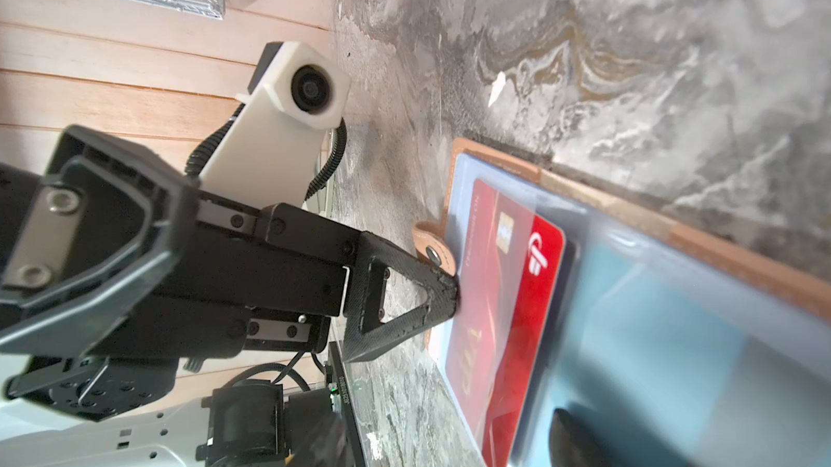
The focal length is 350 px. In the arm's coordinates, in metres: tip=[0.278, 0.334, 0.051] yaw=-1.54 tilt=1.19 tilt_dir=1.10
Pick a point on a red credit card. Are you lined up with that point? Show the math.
Red credit card: pixel (511, 314)
Going straight down, the gripper lands at: (520, 409)
Gap right in the picture ≈ -0.004 m
Gap up in the picture ≈ 0.026 m
Picture right, in the arm's axes = (cos(yaw), sin(yaw)) = (cos(-1.54), sin(-1.54)) = (0.031, -1.000)
Picture up, in the arm's axes = (-sin(yaw), cos(yaw)) = (1.000, 0.031)
Move = gap right × picture right + gap up × picture up = -0.004 × (0.031, -1.000) + 0.026 × (1.000, 0.031) = (0.026, 0.005) m
Target = tip + move = (0.278, 0.334) + (0.026, 0.005) = (0.304, 0.339) m
Distance to move = √(0.026² + 0.005²) = 0.026 m
Lined up (within 0.02 m)? 0.026 ≥ 0.02, so no
